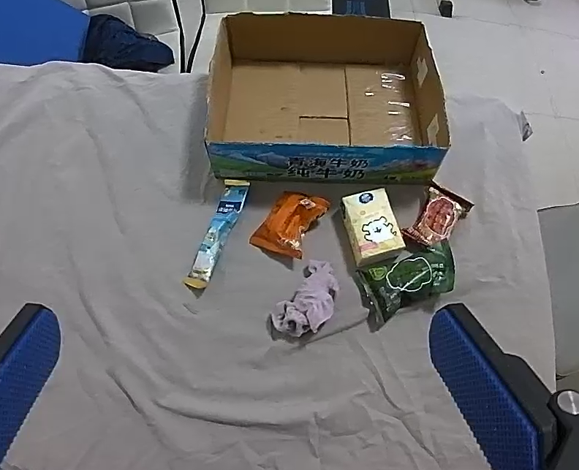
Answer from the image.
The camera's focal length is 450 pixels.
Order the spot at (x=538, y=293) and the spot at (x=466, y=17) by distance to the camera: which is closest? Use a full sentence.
Depth-wise, of the spot at (x=538, y=293) and the spot at (x=466, y=17), the nearer is the spot at (x=538, y=293).
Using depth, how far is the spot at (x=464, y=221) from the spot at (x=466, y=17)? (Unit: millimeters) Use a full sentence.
The 3D distance between the spot at (x=464, y=221) and the spot at (x=466, y=17) comes to 1684 mm.
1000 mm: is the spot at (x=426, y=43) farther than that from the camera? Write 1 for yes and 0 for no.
0
